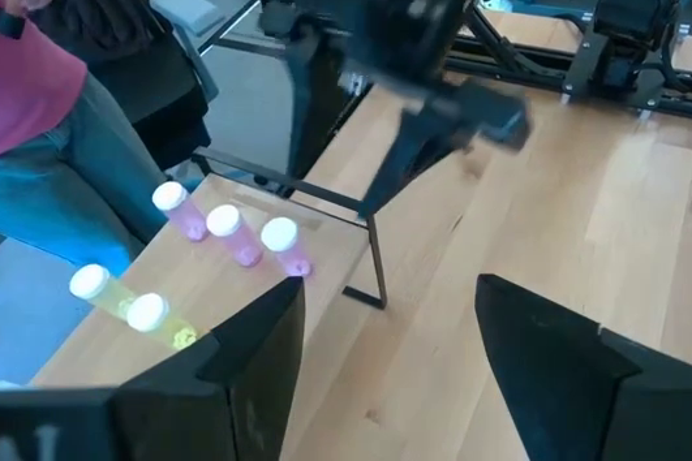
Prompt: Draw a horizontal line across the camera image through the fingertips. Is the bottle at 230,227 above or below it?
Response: above

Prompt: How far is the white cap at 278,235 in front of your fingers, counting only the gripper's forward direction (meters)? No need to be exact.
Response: 0.20 m

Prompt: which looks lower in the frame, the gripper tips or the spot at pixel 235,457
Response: the spot at pixel 235,457

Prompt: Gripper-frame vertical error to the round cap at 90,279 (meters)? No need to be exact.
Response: 0.10 m down

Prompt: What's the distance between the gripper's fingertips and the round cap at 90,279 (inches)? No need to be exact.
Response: 12 in

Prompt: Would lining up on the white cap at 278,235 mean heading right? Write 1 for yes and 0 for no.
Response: 0

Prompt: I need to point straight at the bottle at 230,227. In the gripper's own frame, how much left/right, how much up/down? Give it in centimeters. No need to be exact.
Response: 11 cm to the left, 6 cm down

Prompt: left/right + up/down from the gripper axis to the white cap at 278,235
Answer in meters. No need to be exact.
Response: 0.07 m to the left, 0.06 m down

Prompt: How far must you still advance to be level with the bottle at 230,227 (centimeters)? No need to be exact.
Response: 21 cm

